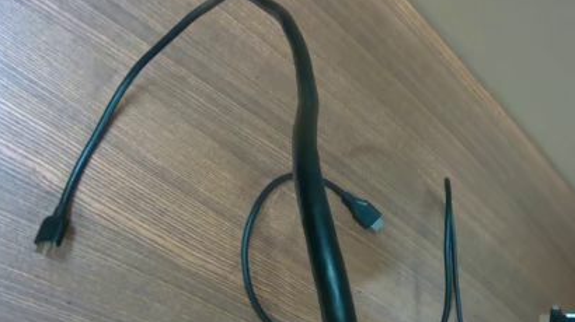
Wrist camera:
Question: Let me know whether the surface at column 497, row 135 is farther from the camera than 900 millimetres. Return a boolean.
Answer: False

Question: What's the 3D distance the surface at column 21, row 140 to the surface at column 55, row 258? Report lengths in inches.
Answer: 3.3 inches

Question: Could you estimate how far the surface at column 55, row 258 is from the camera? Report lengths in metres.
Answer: 0.336 metres

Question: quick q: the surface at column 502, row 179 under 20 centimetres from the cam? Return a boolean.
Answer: False

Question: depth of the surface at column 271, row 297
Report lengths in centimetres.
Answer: 40.5 centimetres

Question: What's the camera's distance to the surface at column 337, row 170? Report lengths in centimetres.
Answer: 45.6 centimetres

